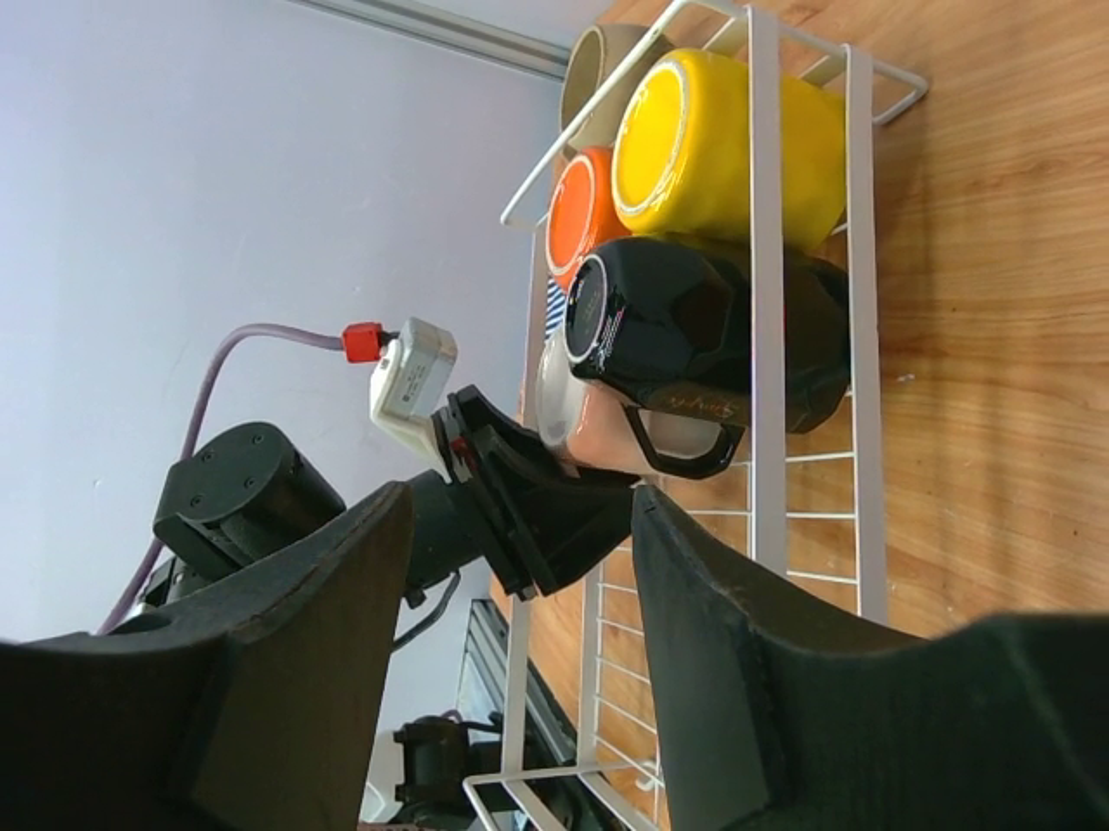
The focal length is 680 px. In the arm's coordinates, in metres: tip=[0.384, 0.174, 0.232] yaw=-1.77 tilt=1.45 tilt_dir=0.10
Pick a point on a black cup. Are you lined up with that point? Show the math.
Black cup: pixel (693, 329)
Spot straight below the gripper: right of the image
Error right in the image ≈ -0.058 m
Error up in the image ≈ 0.092 m
Image right, in the arm's axes = (cos(yaw), sin(yaw)) = (cos(-1.77), sin(-1.77)) = (-0.198, -0.980)
Image up, in the arm's axes = (-sin(yaw), cos(yaw)) = (0.980, -0.198)
Move = error right × image right + error up × image up = -0.058 × (-0.198, -0.980) + 0.092 × (0.980, -0.198) = (0.102, 0.039) m
Target = tip + move = (0.384, 0.174) + (0.102, 0.039) = (0.486, 0.213) m
Distance to move = √(0.102² + 0.039²) = 0.109 m
Lined up (within 0.02 m)? 0.109 ≥ 0.02, so no
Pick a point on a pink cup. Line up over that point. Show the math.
Pink cup: pixel (590, 423)
Spot straight below the gripper: right of the image
Error right in the image ≈ -0.146 m
Error up in the image ≈ 0.084 m
Image right, in the arm's axes = (cos(yaw), sin(yaw)) = (cos(-1.77), sin(-1.77)) = (-0.198, -0.980)
Image up, in the arm's axes = (-sin(yaw), cos(yaw)) = (0.980, -0.198)
Move = error right × image right + error up × image up = -0.146 × (-0.198, -0.980) + 0.084 × (0.980, -0.198) = (0.111, 0.126) m
Target = tip + move = (0.384, 0.174) + (0.111, 0.126) = (0.495, 0.300) m
Distance to move = √(0.111² + 0.126²) = 0.168 m
Lined up before the move (within 0.02 m)? 0.168 ≥ 0.02, so no
